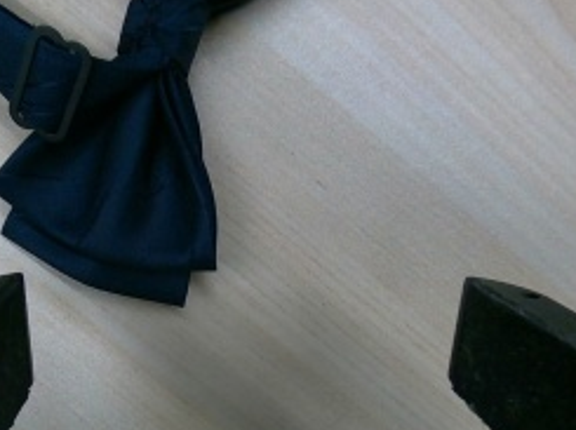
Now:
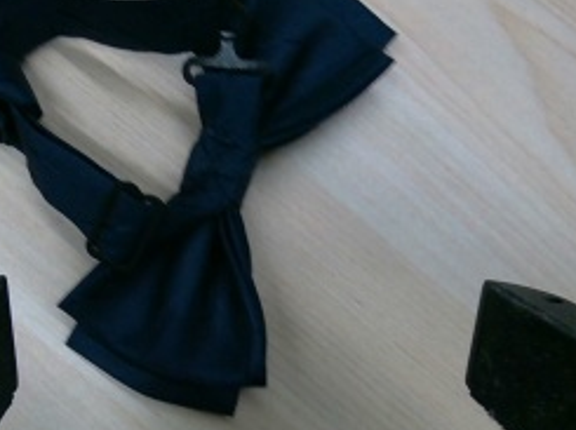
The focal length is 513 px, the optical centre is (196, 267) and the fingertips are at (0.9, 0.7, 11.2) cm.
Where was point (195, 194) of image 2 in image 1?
[132, 51]
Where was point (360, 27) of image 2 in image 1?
out of view
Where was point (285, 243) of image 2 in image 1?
[240, 119]
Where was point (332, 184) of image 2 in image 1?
[292, 52]
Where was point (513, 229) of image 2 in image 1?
[492, 100]
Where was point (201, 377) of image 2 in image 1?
[145, 261]
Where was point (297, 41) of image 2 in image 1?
out of view
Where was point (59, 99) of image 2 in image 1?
out of view
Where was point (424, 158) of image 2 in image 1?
[395, 22]
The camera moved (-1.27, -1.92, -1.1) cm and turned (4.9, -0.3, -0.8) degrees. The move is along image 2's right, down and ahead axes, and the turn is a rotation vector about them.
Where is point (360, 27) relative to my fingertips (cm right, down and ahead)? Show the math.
Match in image 1: out of view, so can't triangulate
Estimated depth ≈ 14.0 cm
Right of the camera = (x - centre x) × depth / focal length = (360 - 196) × 14.0 / 513 = 4.5 cm
Down from the camera = (y - centre y) × depth / focal length = (27 - 267) × 14.0 / 513 = -6.5 cm
From the fingertips = (right, down, depth) - fingertips = (4.5, -6.5, 14.0) - (0.9, 0.7, 11.2) = (3.6, -7.2, 2.8) cm
Would the fingertips close on that exact spot? no
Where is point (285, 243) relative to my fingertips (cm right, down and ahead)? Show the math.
Match in image 1: (240, 119)
Lens distortion: small
Corrected for the turn = (240, 119) rotated by (-4.9, 0.3, 0.8) degrees = (243, 166)
Disparity in y = 166 - 243 = -77 px
Pixels from centre = 166 - 267 = -101 px
Depth = (focal length × move down - pixels from centre × move ahead) / disparity = (513 × (-1.92) - (-101) × (-1.1)) / (-77) = (-984.96 - 111.1) / (-77) = -1096.06 / (-77) = 14.2 cm
Right of the camera = (x - centre x) × depth / focal length = (285 - 196) × 14.2 / 513 = 2.5 cm
Down from the camera = (y - centre y) × depth / focal length = (243 - 267) × 14.2 / 513 = -0.7 cm
From the fingertips = (right, down, depth) - fingertips = (2.5, -0.7, 14.2) - (0.9, 0.7, 11.2) = (1.6, -1.4, 3.0) cm
Would the fingertips close on that exact spot? no
